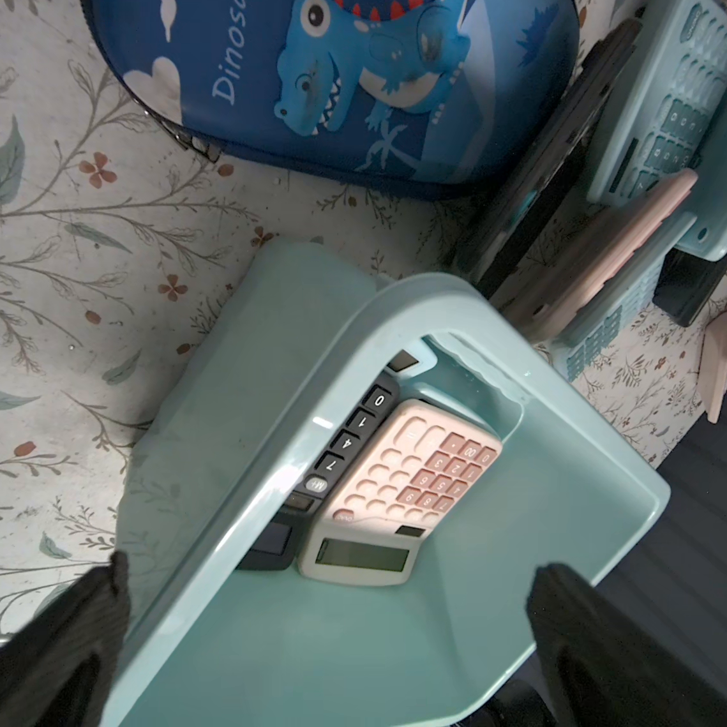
1. Measuring the pink calculator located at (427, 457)'s sideways offset from the gripper along the camera's left-to-right axis, is it positive or negative?
Positive
2. Should a hand pushing the pink calculator toward the gripper rest on its left side, camera's view?
No
